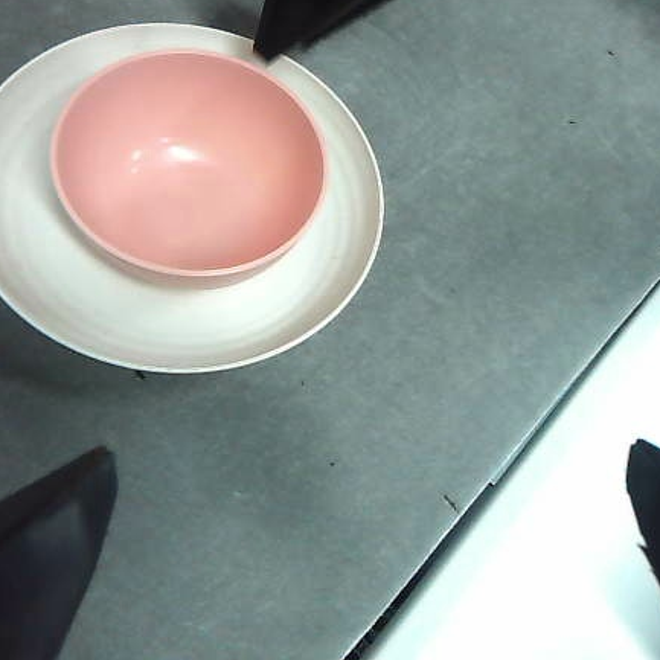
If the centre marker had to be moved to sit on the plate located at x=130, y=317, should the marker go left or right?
left
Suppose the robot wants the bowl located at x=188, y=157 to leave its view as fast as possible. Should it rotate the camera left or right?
right
